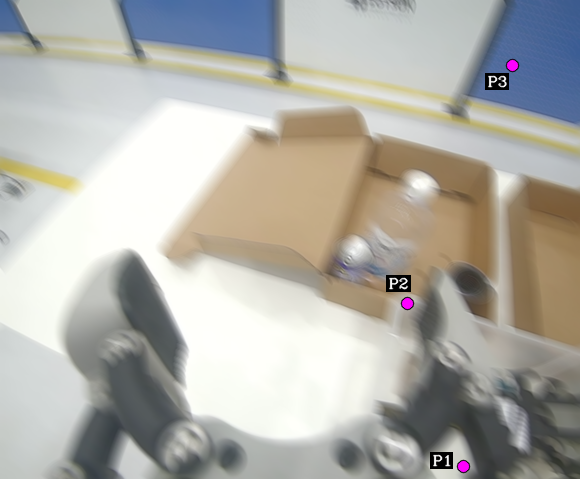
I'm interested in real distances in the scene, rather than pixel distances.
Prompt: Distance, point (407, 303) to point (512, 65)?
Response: A string stretched from point (407, 303) to point (512, 65) would measure 2414 mm.

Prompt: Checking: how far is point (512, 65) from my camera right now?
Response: Point (512, 65) lies at roughly 1863 mm from the camera.

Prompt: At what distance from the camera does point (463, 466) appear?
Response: The distance from the camera to point (463, 466) is 296 mm.

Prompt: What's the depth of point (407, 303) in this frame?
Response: The depth of point (407, 303) is 318 mm.

